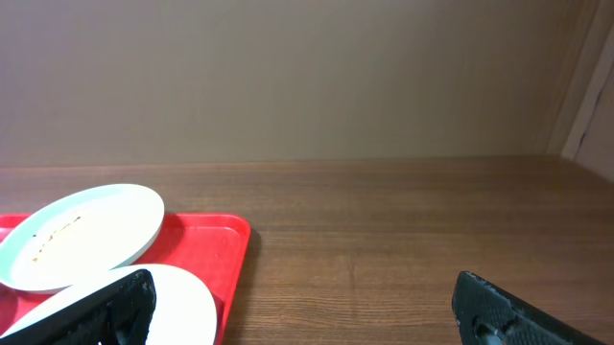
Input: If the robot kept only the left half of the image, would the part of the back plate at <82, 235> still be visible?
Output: Yes.
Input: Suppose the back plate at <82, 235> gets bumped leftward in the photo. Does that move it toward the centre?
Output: No.
